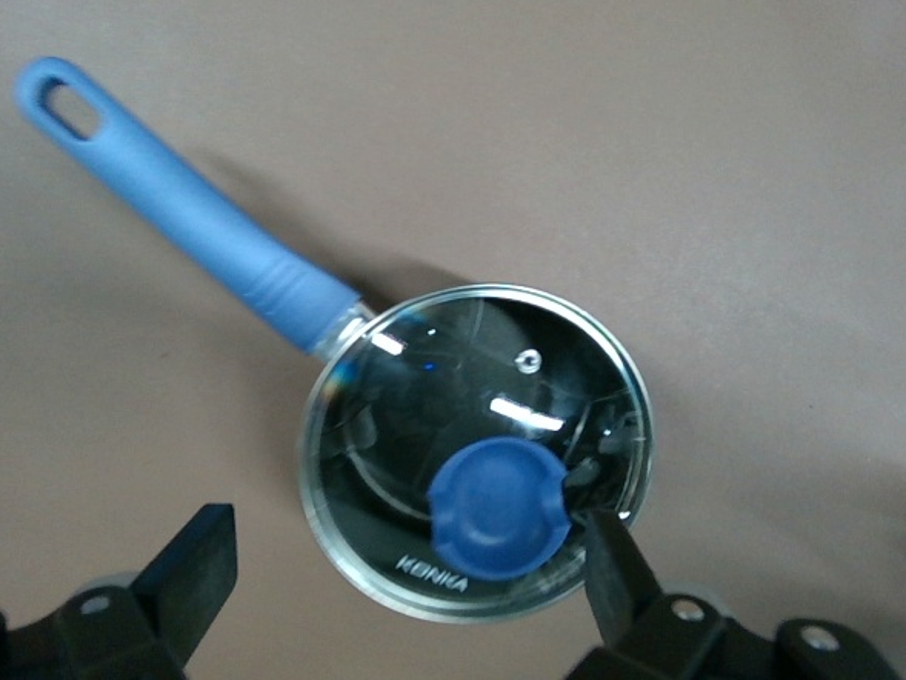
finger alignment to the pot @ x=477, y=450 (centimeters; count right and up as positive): 2.2, 0.2
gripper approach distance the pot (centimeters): 7.7
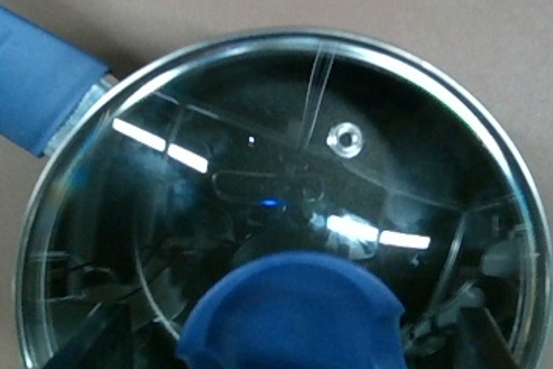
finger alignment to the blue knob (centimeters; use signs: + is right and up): 0.1, 0.0
